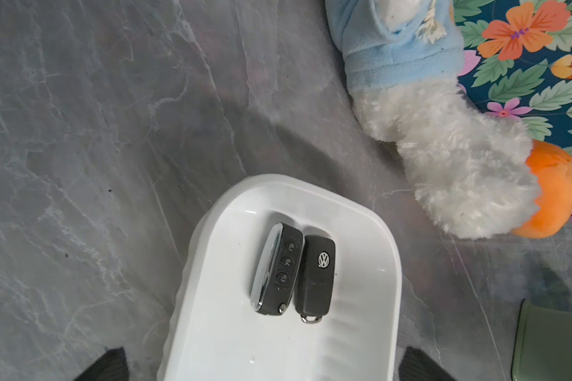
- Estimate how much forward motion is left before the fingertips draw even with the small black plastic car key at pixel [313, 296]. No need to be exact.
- around 5 in
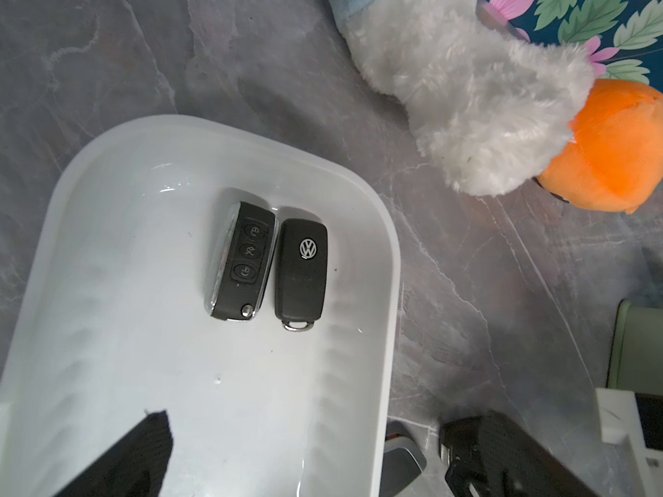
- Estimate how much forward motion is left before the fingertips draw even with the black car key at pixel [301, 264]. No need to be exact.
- around 5 in
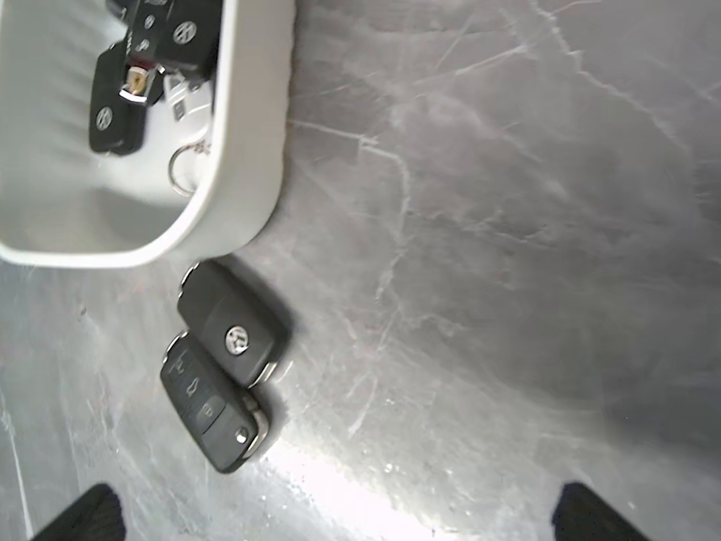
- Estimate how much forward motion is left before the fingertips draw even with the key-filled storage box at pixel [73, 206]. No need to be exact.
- around 7 in
